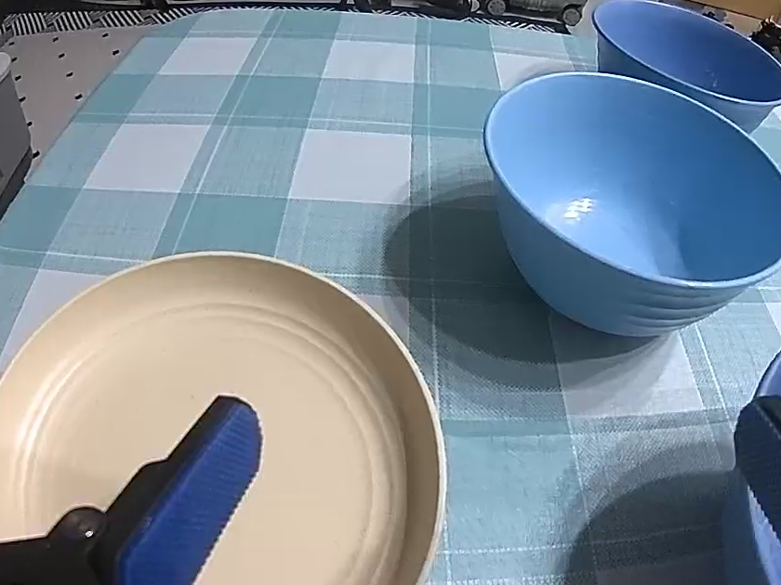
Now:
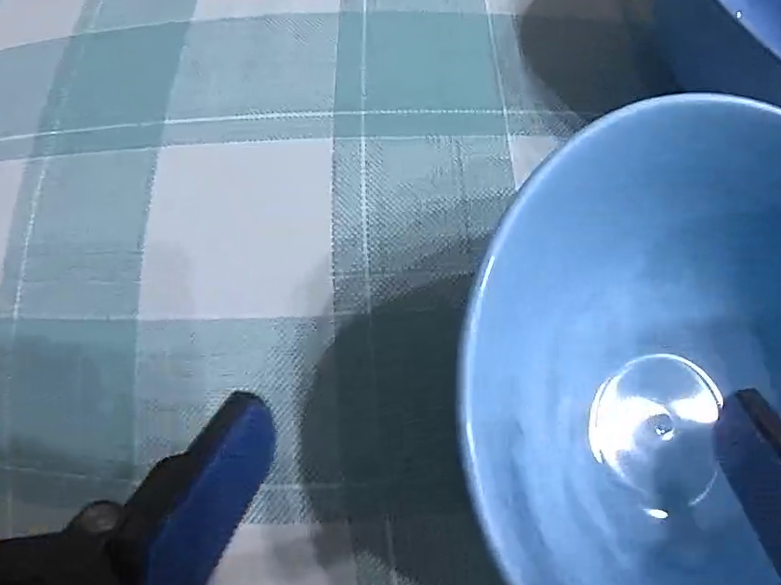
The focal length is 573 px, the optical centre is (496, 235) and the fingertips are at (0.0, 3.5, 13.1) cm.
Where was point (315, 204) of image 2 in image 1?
[400, 160]
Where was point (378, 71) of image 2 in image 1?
[437, 109]
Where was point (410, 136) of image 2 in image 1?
[457, 137]
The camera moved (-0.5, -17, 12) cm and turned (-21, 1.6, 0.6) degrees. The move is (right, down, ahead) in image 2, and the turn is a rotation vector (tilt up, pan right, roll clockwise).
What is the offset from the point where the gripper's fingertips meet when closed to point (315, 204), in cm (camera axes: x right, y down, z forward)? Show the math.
Match in image 1: (400, 160)
Lens distortion: small
With the camera's turn undone = (400, 160) rotated by (21, -1.6, -0.6) degrees = (368, -75)
Shift in y = -75 − 204 = -279 px
Pixels from centre = -75 − 235 = -310 px
Depth = (focal length × move down − pixels from centre × move ahead) / shift = (573 × (-17) − (-310) × 12) / (-279) = (-9741 − (-3720)) / (-279) = -6021 / (-279) = 21.6 cm
Right of the camera ≈ -7.1 cm
Down from the camera ≈ -1.2 cm
Offset = (right, down, depth) − fingertips = (-7.1, -1.2, 21.6) − (0.0, 3.5, 13.1) = (-7.1, -4.7, 8.5) cm
Between the fingers? no
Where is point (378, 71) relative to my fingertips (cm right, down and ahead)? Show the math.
Match in image 1: (437, 109)
Lens distortion: small
With the camera's turn undone = (437, 109) rotated by (21, -1.6, -0.6) degrees = (406, -143)
Shift in y = -143 − 71 = -214 px
Pixels from centre = -143 − 235 = -378 px
Depth = (focal length × move down − pixels from centre × move ahead) / shift = (573 × (-17) − (-378) × 12) / (-214) = (-9741 − (-4536)) / (-214) = -5205 / (-214) = 24.3 cm
Right of the camera ≈ -5.2 cm
Down from the camera ≈ -7.3 cm
Offset = (right, down, depth) − fingertips = (-5.2, -7.3, 24.3) − (0.0, 3.5, 13.1) = (-5.2, -10.8, 11.2) cm
Between the fingers? no
